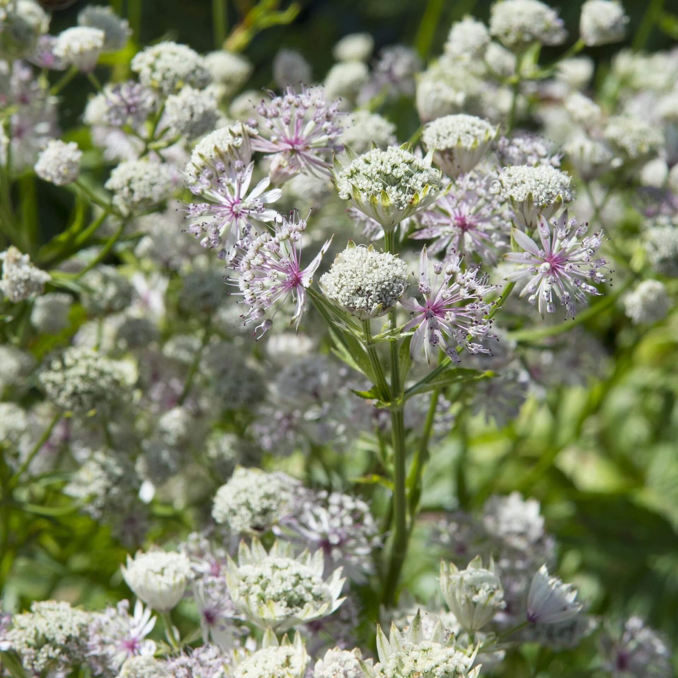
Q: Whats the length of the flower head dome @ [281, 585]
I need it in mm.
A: 28mm
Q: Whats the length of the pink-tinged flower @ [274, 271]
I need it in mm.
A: 29mm
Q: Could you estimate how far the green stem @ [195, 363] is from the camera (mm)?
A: 373mm
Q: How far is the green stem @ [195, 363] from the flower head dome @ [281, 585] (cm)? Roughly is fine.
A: 11cm
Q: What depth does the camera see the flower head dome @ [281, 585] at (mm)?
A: 279mm
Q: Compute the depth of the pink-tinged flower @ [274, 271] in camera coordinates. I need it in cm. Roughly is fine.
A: 27cm
